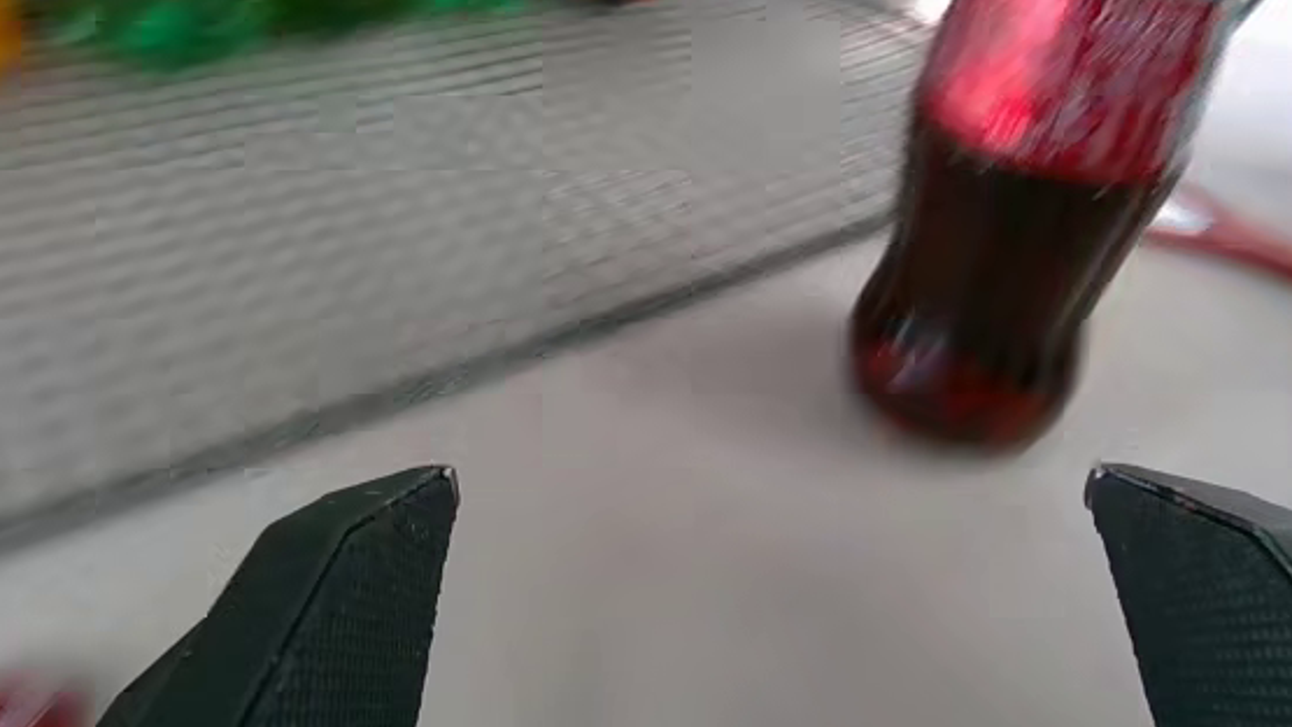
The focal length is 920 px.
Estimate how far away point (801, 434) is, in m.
0.217
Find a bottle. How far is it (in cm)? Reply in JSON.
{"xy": [1081, 33], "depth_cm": 16.3}
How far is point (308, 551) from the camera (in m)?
0.073
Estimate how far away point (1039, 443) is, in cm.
22.2
